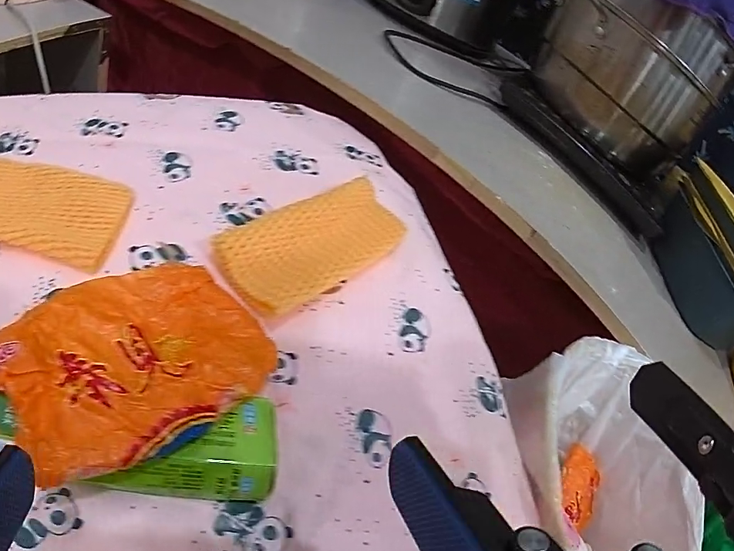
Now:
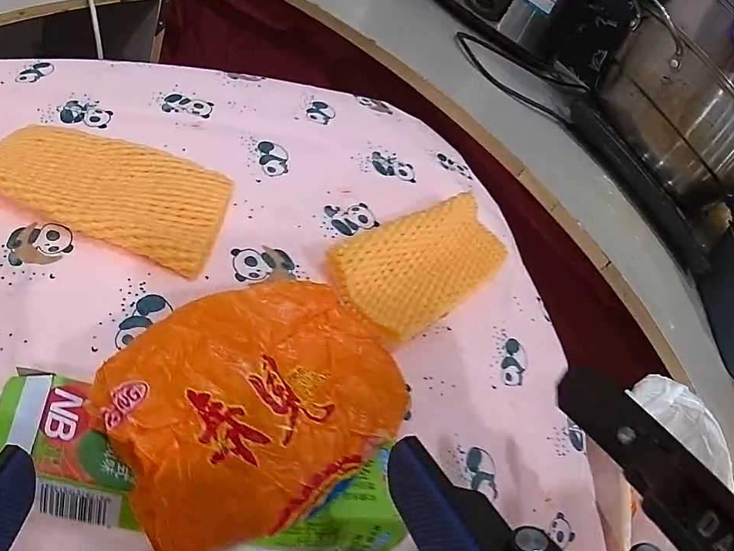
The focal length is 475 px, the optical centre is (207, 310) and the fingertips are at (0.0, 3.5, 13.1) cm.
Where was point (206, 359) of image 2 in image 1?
[78, 328]
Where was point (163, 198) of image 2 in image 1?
[70, 209]
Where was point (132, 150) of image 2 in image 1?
[48, 171]
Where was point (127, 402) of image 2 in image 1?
[3, 356]
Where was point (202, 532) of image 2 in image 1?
[60, 460]
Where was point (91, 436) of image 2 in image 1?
out of view
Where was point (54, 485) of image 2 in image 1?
out of view
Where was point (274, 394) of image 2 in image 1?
[135, 354]
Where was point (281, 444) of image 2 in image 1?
[136, 393]
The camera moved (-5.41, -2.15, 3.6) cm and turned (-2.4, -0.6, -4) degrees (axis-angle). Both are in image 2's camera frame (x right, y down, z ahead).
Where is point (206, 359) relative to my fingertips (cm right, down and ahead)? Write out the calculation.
Same point in image 1: (78, 328)
Lens distortion: small
Without the rotation = (78, 328) rotated by (2.4, 0.6, 4) degrees = (83, 299)
Shift in x = 83 − 206 = -123 px
Pixels from centre = 83 − 207 = -124 px
Depth = (focal length × move right − pixels from centre × move ahead) / shift = (475 × (-5.41) − (-124) × 3.6) / (-123) = (-2569.75 − (-446.4)) / (-123) = -2123.35 / (-123) = 17.3 cm
Right of the camera = (x − centre x) × depth / focal length = (206 − 207) × 17.3 / 475 = 0.0 cm
Down from the camera = (y − centre y) × depth / focal length = (359 − 310) × 17.3 / 475 = 1.8 cm
From the fingertips = (right, down, depth) − fingertips = (0.0, 1.8, 17.3) − (0.0, 3.5, 13.1) = (0.0, -1.7, 4.2) cm
Between the fingers? no
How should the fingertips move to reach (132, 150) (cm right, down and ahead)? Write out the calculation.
Same point in image 1: (48, 171)
Lens distortion: too large to triangulate
Estimated depth ≈ 25.8 cm
Right of the camera ≈ -4.3 cm
Down from the camera ≈ -9.1 cm
From the fingertips = (right, down, depth) − fingertips = (-4.3, -9.1, 25.8) − (0.0, 3.5, 13.1) = (-4.3, -12.6, 12.7) cm
Between the fingers? no
